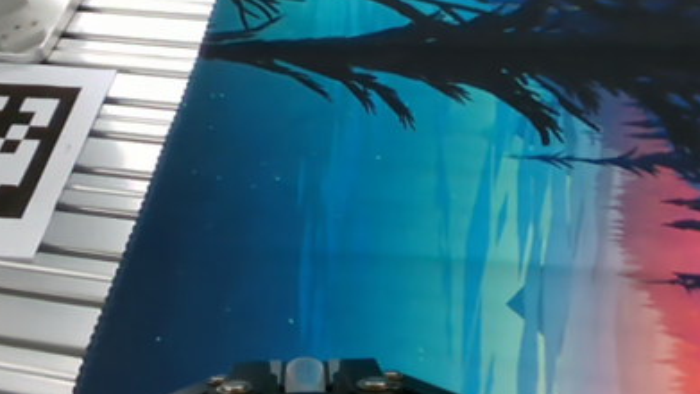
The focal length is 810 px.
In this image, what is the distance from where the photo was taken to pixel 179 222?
64.6 cm

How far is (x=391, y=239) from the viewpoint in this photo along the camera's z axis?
2.040 ft

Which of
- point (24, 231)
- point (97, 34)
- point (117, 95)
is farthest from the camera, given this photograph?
point (97, 34)

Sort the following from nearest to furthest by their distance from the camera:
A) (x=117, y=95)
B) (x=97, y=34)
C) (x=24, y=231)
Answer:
(x=24, y=231) → (x=117, y=95) → (x=97, y=34)

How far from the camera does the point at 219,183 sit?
66.8cm

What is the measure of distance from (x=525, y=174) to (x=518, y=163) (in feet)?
0.04

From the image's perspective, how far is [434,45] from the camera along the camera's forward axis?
2.455 ft

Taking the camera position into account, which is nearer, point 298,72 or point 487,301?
point 487,301

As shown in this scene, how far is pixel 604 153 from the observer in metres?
0.66

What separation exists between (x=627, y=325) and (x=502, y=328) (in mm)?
83

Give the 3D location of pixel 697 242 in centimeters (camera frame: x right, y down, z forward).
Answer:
(25.0, 3.2, 60.1)

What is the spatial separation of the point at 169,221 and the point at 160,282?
0.06 meters

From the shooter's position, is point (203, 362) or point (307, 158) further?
point (307, 158)

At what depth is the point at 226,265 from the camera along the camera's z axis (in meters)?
0.62

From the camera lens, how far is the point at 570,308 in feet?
1.89

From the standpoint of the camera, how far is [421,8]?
2.573 feet

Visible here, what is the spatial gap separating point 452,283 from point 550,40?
0.903 feet

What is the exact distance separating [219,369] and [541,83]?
367mm

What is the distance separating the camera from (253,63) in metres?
0.75

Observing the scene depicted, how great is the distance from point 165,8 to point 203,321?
37.1 centimetres

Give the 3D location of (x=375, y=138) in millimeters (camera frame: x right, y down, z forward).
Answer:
(21, -49, 685)

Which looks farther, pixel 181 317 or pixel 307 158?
pixel 307 158

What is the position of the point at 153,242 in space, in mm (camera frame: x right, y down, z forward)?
(-156, 36, 636)
